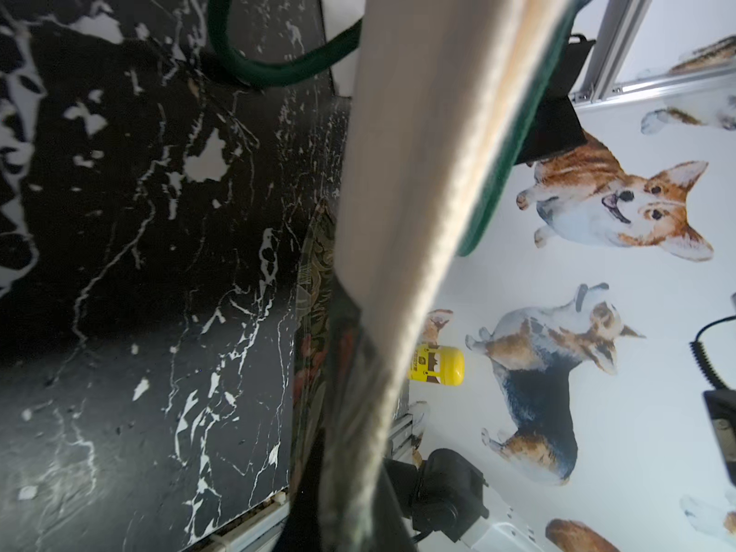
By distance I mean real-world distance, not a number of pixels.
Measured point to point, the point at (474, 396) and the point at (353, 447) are 734 mm apart.
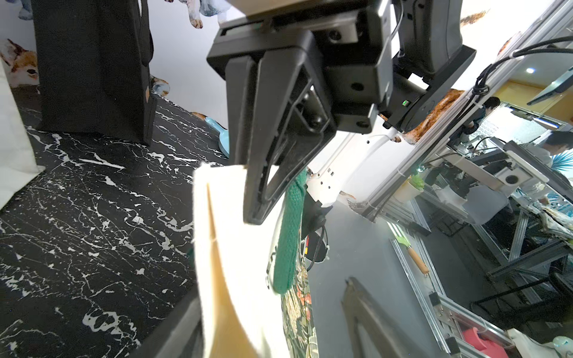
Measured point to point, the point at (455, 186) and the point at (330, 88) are 1363 mm apart.
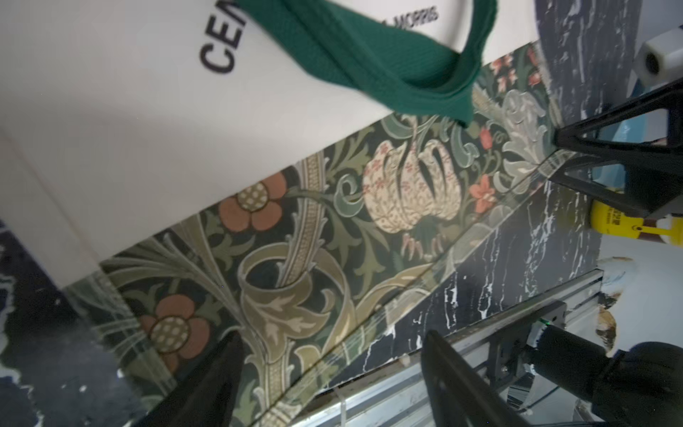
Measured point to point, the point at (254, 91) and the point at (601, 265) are 676 mm apart.
